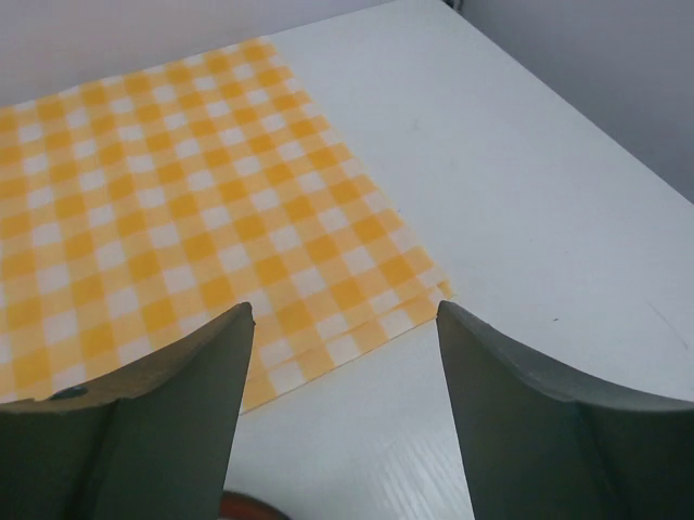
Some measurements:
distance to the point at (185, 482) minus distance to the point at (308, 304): -273 mm
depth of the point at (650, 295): 381 mm
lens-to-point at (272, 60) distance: 544 mm
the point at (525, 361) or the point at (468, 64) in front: the point at (525, 361)
